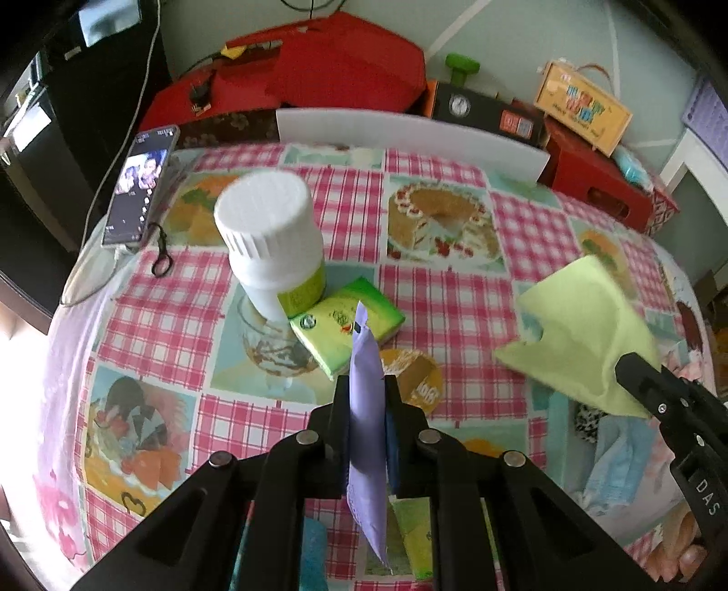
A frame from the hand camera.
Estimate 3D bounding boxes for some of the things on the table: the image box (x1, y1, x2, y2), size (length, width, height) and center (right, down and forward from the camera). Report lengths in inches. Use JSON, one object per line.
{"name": "white plastic bottle", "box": [214, 169, 325, 322], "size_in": [2.0, 2.0, 3.9], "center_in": [-2.0, -0.8, 6.6]}

